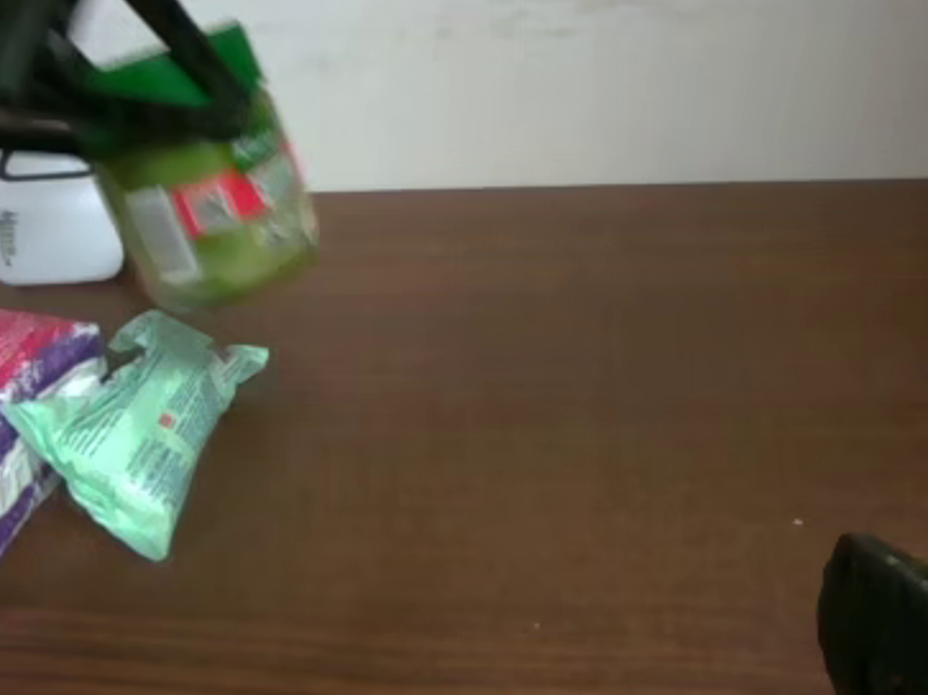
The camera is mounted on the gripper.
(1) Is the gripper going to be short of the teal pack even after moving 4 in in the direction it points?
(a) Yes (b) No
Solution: (a)
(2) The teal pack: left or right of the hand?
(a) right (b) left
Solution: (b)
